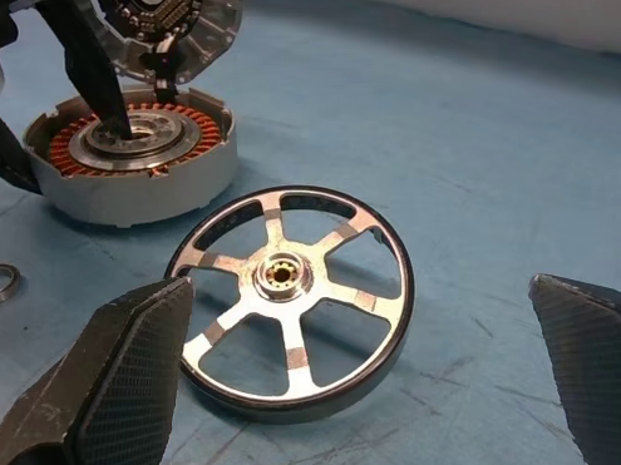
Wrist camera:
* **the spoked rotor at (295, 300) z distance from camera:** 164 millimeters
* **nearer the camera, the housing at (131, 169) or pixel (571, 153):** the housing at (131, 169)
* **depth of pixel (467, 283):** 209 millimeters
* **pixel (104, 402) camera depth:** 64 millimeters
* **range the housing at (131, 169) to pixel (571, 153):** 253 millimeters
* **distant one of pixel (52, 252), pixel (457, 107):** pixel (457, 107)
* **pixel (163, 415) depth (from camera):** 84 millimeters
